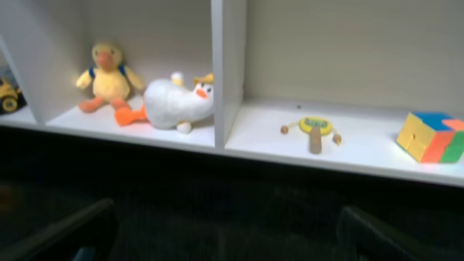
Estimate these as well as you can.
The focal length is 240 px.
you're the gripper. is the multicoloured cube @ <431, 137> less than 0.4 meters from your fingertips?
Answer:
yes
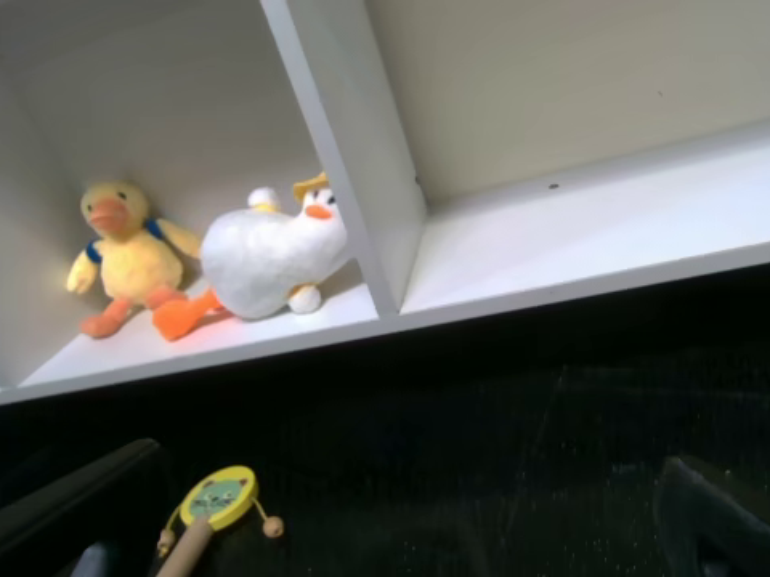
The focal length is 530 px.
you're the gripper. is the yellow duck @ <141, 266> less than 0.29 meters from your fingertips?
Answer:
no
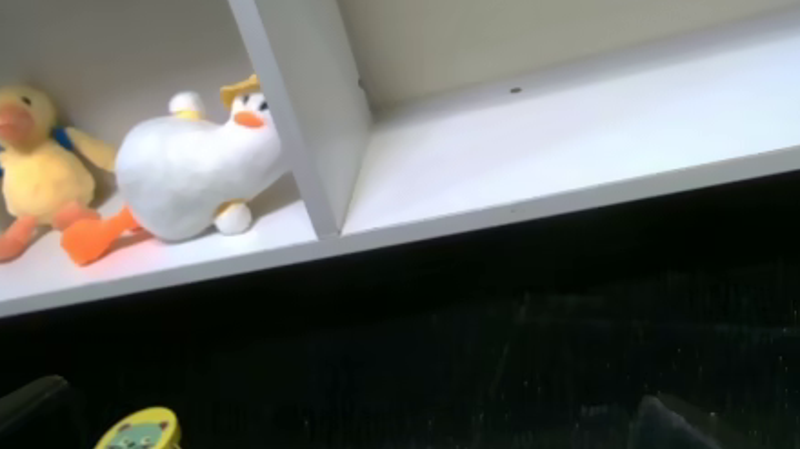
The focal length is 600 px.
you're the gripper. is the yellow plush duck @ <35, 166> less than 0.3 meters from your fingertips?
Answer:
no
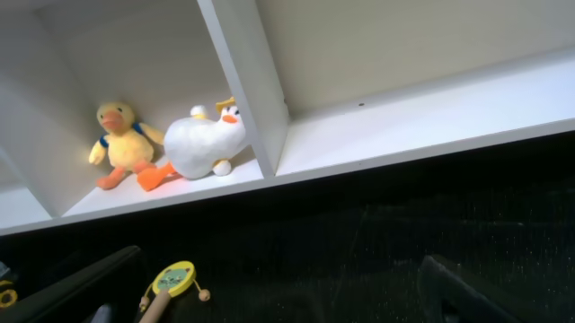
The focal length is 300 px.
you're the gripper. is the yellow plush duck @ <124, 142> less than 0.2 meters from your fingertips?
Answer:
no
